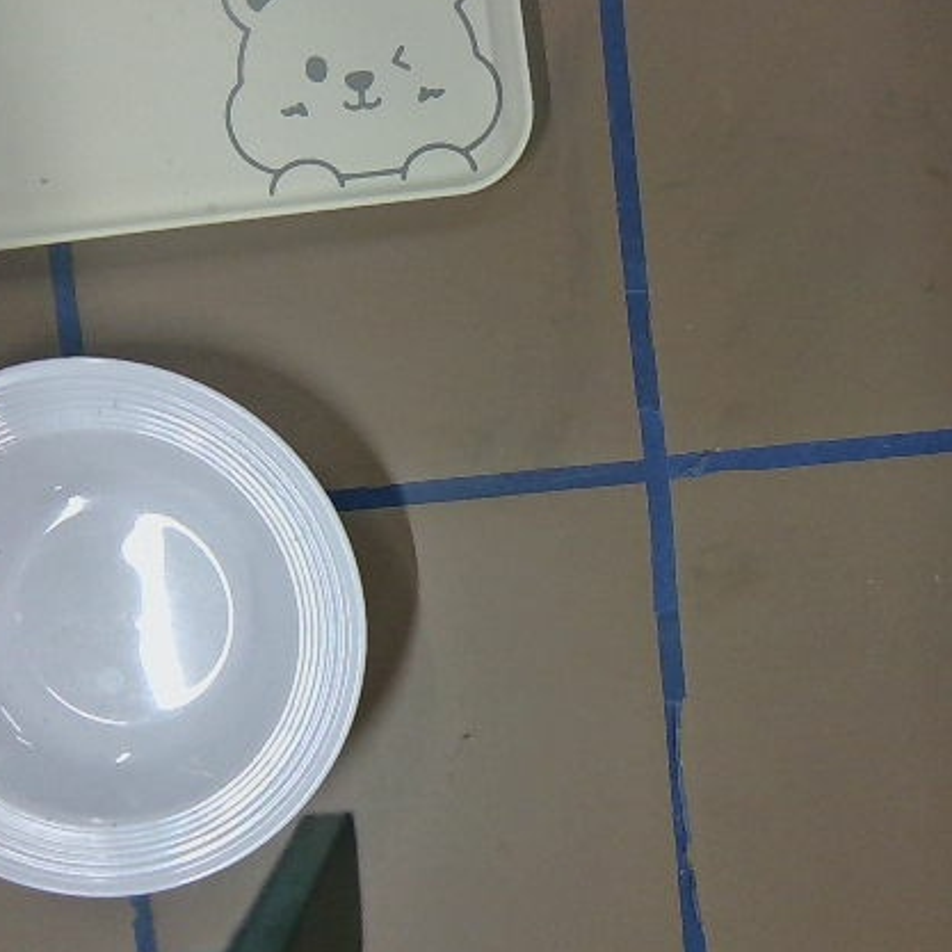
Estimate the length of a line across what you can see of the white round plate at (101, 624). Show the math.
Actual size ≈ 22.7 cm
Edges: (114, 361), (114, 896)
Size in the image = 896 − 361 = 535 px
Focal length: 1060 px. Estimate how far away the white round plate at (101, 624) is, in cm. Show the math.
Depth = focal length × actual size / size in the image = 1060 × 22.7 / 535 = 45.0 cm
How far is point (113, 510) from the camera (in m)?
0.459
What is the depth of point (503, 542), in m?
0.467
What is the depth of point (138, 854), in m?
0.452
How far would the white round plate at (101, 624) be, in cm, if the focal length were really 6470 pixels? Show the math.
Depth = focal length × actual size / size in the image = 6470 × 22.7 / 535 = 274.5 cm
